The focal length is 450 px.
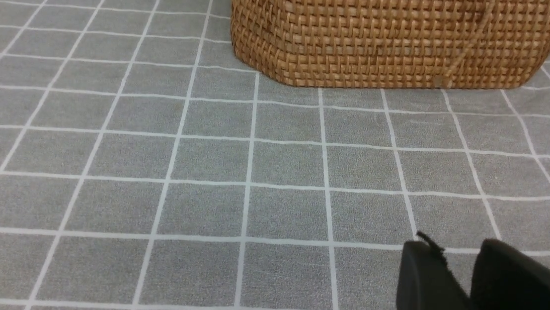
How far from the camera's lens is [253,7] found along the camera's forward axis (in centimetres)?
32.2

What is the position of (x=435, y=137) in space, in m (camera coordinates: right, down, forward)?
(0.114, -0.013, 0.317)

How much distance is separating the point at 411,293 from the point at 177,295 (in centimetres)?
14.6

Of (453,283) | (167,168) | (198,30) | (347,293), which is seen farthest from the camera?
(198,30)

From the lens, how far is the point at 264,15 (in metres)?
0.319

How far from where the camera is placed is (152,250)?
23.3 cm

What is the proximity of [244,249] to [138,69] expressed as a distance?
183mm

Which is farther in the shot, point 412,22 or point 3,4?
point 3,4

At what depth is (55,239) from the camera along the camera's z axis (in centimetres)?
23.4

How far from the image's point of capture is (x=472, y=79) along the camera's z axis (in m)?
0.349

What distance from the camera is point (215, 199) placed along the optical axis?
260 millimetres

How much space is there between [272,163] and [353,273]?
0.088m

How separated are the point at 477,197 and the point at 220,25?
26.0 cm

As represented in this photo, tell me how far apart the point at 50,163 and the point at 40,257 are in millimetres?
67

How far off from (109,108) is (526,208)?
0.914ft

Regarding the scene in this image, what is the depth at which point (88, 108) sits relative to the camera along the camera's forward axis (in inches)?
12.18

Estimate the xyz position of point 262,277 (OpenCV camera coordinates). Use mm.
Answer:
(-7, 62, 226)

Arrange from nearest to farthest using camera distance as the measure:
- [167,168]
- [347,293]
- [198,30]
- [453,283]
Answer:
1. [453,283]
2. [347,293]
3. [167,168]
4. [198,30]

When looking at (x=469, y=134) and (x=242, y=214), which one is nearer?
(x=242, y=214)

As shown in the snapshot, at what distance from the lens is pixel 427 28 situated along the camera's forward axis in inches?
12.46

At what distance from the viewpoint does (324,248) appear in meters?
0.241

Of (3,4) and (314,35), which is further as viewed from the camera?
(3,4)

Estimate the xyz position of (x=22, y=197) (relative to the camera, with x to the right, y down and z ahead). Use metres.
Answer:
(-0.140, 0.024, 0.251)
